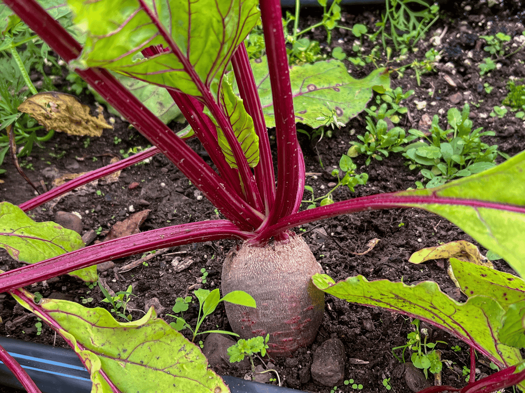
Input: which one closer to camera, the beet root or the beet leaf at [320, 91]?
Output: The beet root
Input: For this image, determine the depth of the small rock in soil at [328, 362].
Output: 15.0 inches
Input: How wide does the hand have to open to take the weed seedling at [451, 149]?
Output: 3.2 inches
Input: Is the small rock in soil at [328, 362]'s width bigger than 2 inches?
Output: No
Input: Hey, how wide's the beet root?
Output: 2.8 inches
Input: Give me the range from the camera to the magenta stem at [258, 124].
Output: 14.2 inches
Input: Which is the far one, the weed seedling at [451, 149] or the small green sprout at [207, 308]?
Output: The weed seedling
